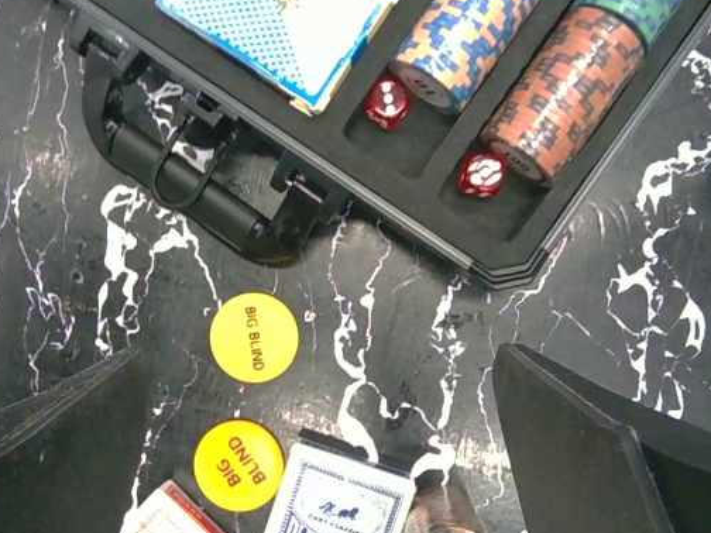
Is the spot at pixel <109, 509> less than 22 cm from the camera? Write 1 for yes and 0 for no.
1
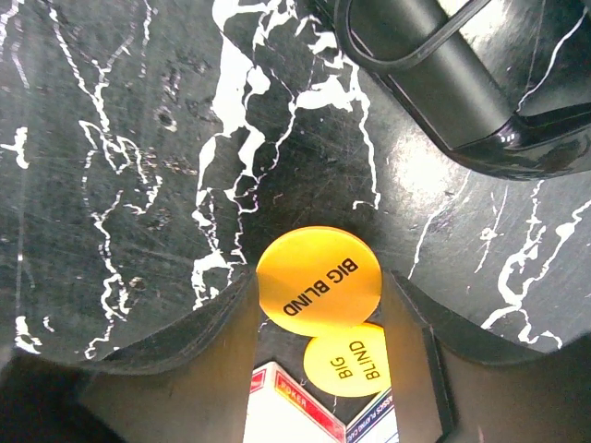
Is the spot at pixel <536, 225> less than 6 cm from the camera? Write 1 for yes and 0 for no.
0
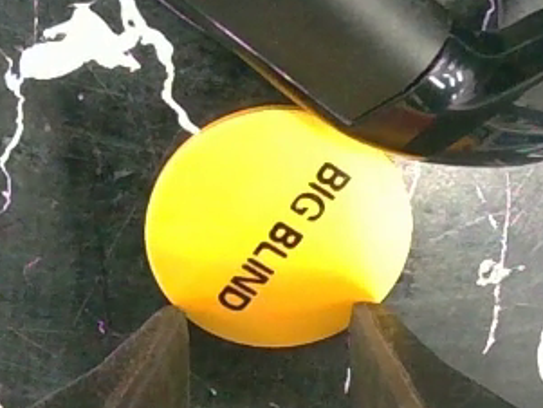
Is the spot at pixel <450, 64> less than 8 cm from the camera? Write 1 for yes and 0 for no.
0
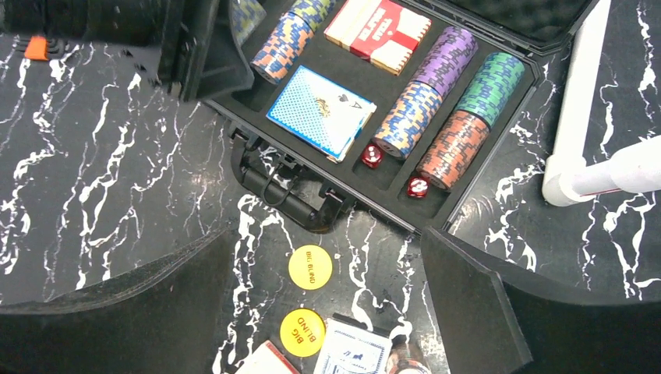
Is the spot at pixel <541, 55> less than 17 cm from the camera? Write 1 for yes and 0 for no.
0
